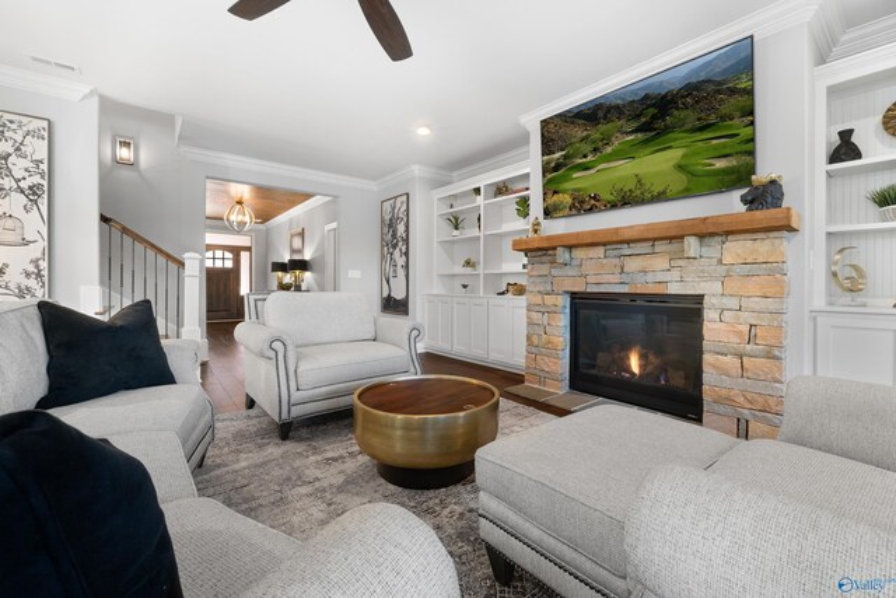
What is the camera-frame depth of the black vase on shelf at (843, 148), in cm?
246.9
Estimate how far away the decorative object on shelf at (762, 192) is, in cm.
233.8
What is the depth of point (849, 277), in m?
2.48
